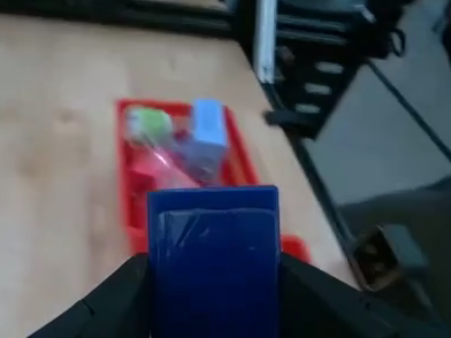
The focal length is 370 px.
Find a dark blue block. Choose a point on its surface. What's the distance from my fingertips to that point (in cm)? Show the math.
Where the fingertips would meet: at (210, 265), depth ≈ 11.0 cm
Dark blue block: at (212, 224), depth ≈ 9.0 cm
Forward = object depth - fingertip depth = 9.0 - 11.0 = -2.0 cm
Right of the fingertips ≈ -0.1 cm
Down from the fingertips ≈ -1.3 cm
Straight-line distance = √(forward² + right² + down²) = √((-2.0)² + (-0.1)² + (-1.3)²) = 2.4 cm
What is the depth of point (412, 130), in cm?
212.2
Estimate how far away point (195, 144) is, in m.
0.299
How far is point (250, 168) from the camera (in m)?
0.316
